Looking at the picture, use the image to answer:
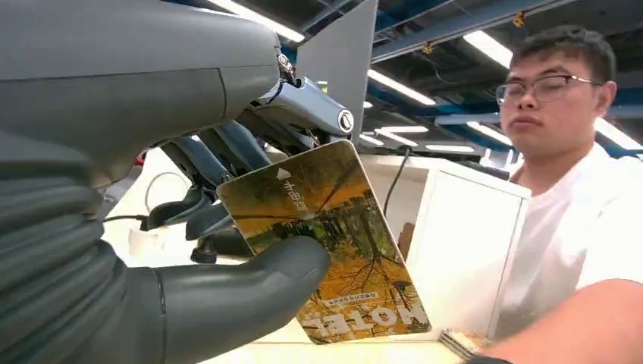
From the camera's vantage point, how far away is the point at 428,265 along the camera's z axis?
0.476 m

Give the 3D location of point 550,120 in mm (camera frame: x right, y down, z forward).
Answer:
(407, -113, 577)

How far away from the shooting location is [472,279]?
504mm

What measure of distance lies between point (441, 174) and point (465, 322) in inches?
9.45

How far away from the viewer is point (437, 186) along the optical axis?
460 millimetres

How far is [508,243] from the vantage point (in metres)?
0.520

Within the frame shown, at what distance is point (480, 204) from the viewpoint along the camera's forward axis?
0.491 m

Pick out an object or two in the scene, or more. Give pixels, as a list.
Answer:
- card (326, 243)

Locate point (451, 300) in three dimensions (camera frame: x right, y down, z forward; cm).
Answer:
(19.8, 17.7, 49.6)

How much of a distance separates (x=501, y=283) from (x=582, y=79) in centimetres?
36.9

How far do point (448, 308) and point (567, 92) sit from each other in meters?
0.418

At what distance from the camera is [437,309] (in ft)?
1.601

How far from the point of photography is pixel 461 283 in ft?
1.635

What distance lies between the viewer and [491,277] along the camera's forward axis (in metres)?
0.517
